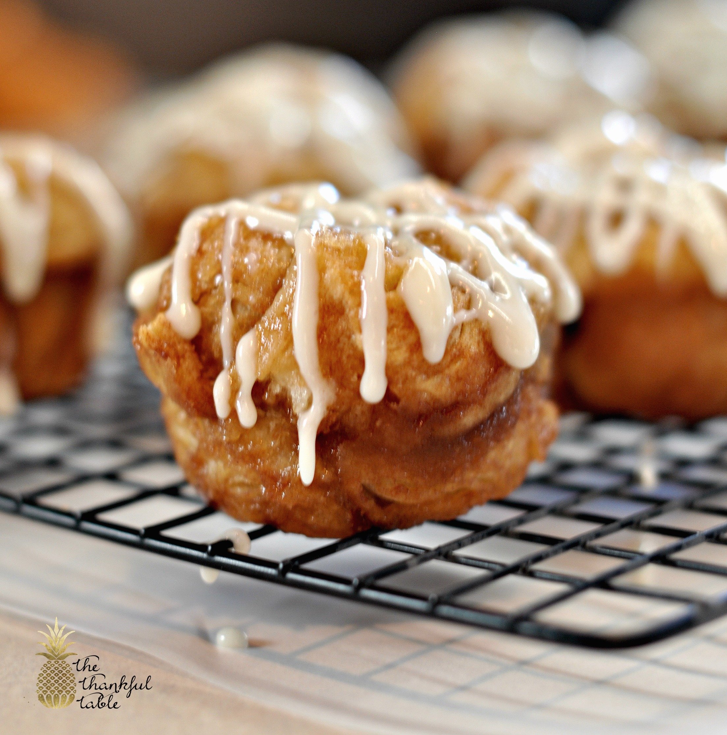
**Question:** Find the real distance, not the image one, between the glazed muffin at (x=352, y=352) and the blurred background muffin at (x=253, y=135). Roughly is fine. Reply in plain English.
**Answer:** Around 157 mm.

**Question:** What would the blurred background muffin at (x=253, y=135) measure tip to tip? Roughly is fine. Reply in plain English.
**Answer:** About 73 mm, I think.

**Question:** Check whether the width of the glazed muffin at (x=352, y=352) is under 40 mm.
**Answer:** No.

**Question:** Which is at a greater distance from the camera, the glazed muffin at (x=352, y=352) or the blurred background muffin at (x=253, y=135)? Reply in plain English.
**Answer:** The blurred background muffin sits farther back.

